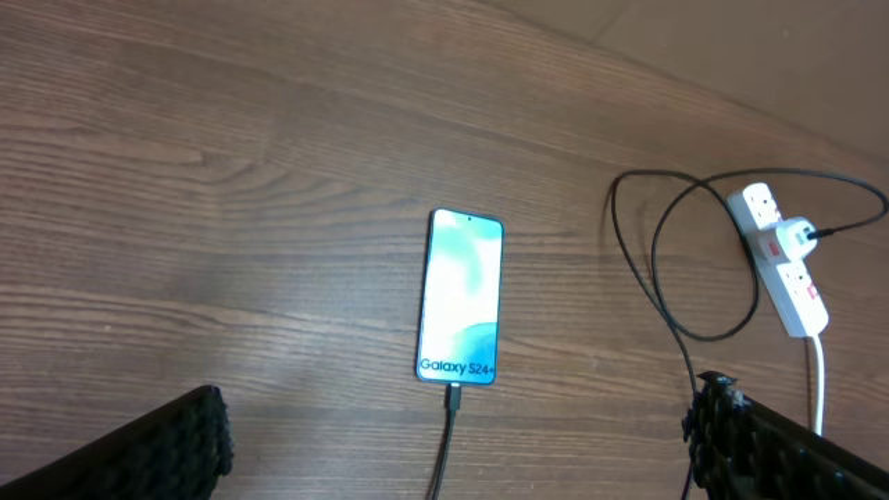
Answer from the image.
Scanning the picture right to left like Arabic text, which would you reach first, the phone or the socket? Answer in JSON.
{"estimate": "the socket"}
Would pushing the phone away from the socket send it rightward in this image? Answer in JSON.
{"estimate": "no"}
